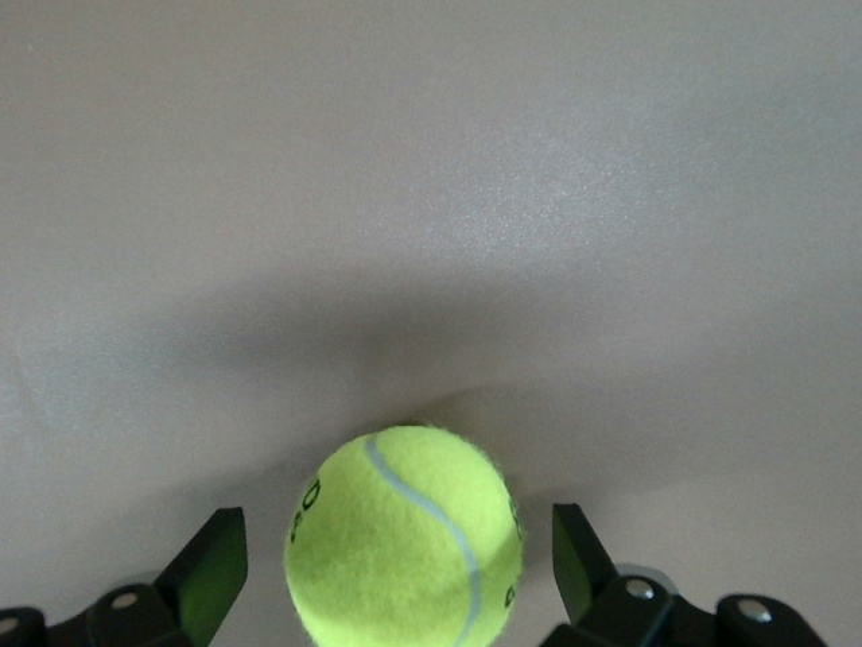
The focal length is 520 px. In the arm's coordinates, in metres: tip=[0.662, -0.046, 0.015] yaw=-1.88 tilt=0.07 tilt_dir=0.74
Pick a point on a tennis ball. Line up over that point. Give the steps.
Tennis ball: at (402, 545)
Where the gripper would land: (399, 515)
Gap right in the picture ≈ 0.005 m
Gap up in the picture ≈ 0.009 m, after correcting for the viewing angle (in raw pixels, the point is below the landing spot)
Picture right, in the arm's axes = (cos(yaw), sin(yaw)) = (cos(-1.88), sin(-1.88)) = (-0.304, -0.953)
Picture up, in the arm's axes = (-sin(yaw), cos(yaw)) = (0.953, -0.304)
Move = gap right · picture right + gap up · picture up = 0.005 · (-0.304, -0.953) + 0.009 · (0.953, -0.304) = (0.007, -0.008) m
Goal = tip + move = (0.662, -0.046) + (0.007, -0.008) = (0.669, -0.054) m
Length of the move = √(0.007² + (-0.008)²) = 0.011 m
Lined up before moving (within 0.02 m)? 0.011 < 0.02, so yes
